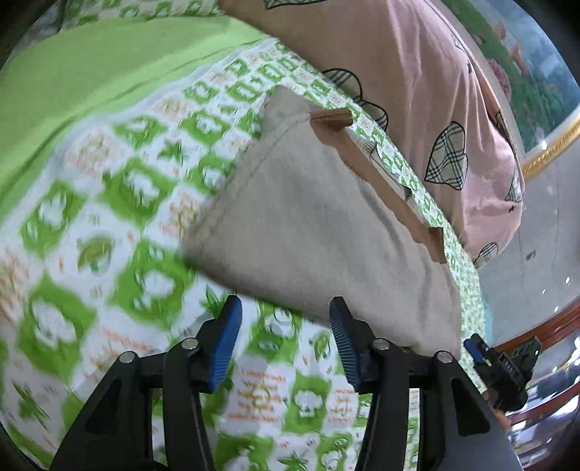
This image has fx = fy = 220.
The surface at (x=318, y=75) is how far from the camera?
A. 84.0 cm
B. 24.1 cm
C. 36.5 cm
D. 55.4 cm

C

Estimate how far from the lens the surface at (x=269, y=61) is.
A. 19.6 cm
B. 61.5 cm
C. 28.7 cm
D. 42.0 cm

C

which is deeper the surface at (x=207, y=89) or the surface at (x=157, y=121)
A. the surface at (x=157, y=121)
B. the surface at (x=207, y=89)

B

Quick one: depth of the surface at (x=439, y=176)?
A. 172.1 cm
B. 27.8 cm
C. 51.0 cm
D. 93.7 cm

C

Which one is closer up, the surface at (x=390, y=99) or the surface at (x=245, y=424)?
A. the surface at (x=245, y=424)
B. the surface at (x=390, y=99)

A

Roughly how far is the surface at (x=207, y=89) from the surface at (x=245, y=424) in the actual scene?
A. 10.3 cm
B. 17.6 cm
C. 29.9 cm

C

